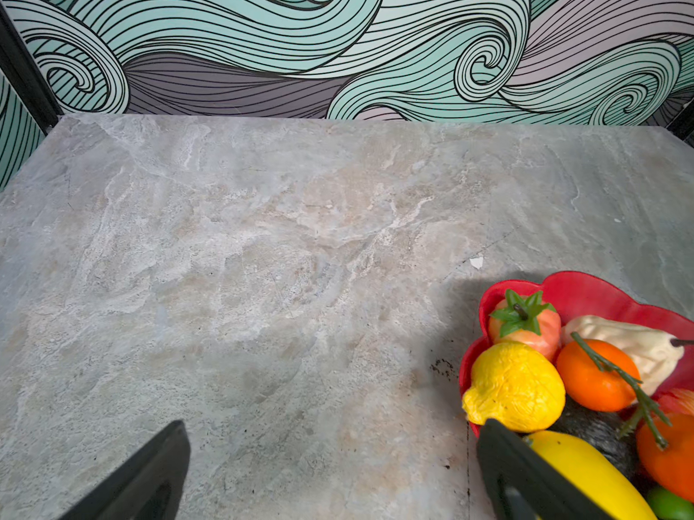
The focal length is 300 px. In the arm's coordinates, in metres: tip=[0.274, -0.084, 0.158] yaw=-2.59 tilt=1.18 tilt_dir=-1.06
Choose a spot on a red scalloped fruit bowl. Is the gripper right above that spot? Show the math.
Red scalloped fruit bowl: pixel (582, 291)
Where the gripper would land: (314, 486)
Gap right in the picture ≈ 0.252 m
Gap up in the picture ≈ 0.139 m
Picture right, in the arm's axes = (cos(yaw), sin(yaw)) = (cos(-2.59), sin(-2.59)) = (-0.852, -0.524)
Picture up, in the arm's axes = (-sin(yaw), cos(yaw)) = (0.524, -0.852)
Move = gap right × picture right + gap up × picture up = 0.252 × (-0.852, -0.524) + 0.139 × (0.524, -0.852) = (-0.142, -0.250) m
Goal = tip + move = (0.274, -0.084) + (-0.142, -0.250) = (0.132, -0.334) m
Length of the move = √((-0.142)² + (-0.250)²) = 0.288 m
Lined up (within 0.02 m)? 0.288 ≥ 0.02, so no
